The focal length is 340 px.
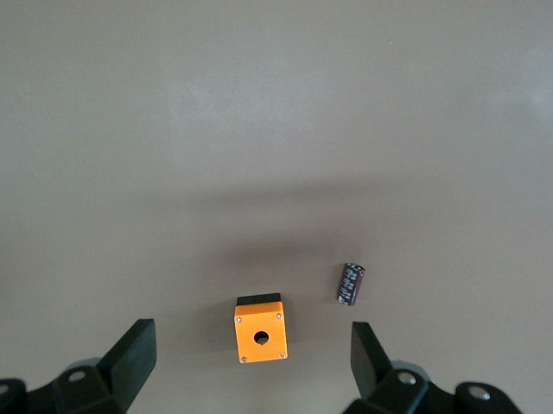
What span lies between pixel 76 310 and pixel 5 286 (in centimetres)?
11.0

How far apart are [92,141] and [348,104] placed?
0.379 metres

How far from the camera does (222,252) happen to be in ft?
1.727

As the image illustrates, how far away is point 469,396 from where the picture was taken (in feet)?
0.312

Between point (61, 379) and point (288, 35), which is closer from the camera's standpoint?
point (61, 379)

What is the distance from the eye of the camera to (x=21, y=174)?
48.4 centimetres

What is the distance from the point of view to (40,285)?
20.38 inches

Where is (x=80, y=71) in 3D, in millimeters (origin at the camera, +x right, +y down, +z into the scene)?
(-277, -192, 463)

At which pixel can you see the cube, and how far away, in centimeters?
[259,332], 49.9 centimeters

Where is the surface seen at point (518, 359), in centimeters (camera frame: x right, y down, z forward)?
(43.4, 27.3, 59.9)

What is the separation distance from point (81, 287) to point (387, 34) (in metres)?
0.602

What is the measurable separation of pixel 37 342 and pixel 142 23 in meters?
0.521

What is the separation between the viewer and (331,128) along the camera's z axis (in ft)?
1.640

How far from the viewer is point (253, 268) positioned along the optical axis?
0.535 meters

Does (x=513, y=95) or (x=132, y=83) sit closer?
(x=132, y=83)

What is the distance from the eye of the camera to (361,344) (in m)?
0.130

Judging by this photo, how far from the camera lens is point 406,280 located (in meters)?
0.555

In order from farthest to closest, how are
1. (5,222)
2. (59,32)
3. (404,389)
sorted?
(5,222) → (59,32) → (404,389)
